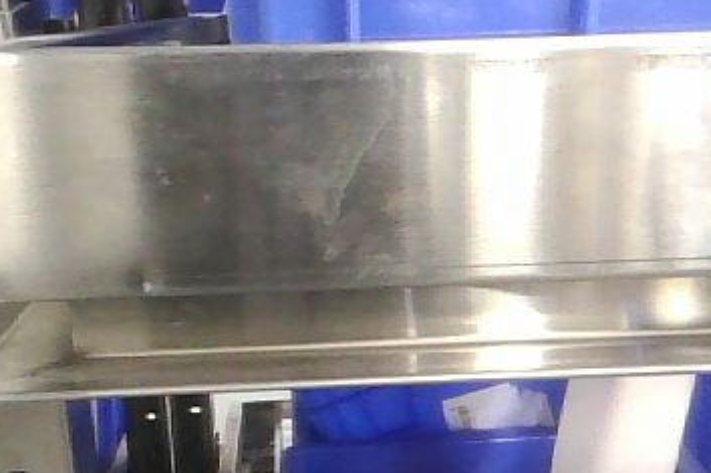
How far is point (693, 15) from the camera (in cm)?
28.4
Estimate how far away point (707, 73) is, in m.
0.275
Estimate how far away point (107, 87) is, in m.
0.267
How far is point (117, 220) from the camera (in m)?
0.275
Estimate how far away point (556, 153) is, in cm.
27.7
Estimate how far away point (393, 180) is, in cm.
27.7
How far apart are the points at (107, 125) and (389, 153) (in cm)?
7.7
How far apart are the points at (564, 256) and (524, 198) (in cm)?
2.1
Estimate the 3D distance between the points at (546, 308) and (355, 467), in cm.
60.7
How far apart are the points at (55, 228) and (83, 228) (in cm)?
0.8
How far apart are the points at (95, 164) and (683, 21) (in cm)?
17.1
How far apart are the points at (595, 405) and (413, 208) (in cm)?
65.1
